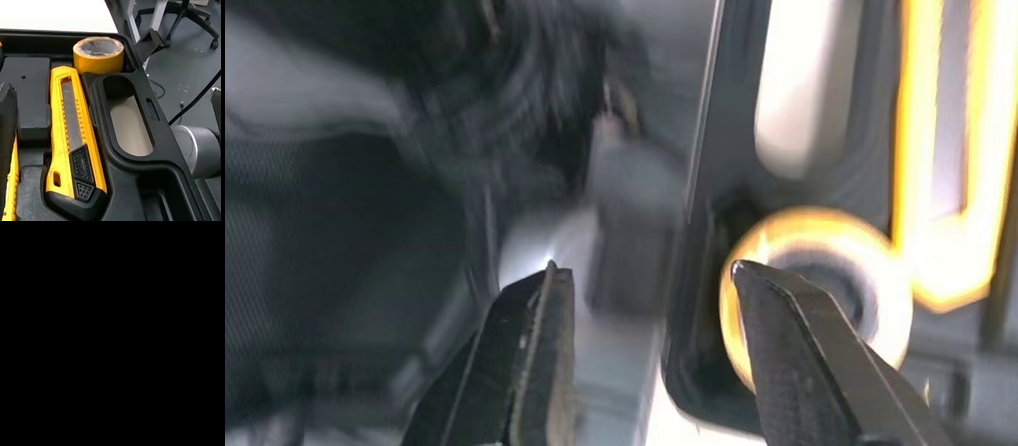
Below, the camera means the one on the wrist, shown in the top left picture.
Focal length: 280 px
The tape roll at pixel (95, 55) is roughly 2 inches across.
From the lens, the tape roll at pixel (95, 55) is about 10 inches away.
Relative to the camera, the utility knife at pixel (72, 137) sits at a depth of 8 inches.
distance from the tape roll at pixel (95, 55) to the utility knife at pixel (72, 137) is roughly 3 inches
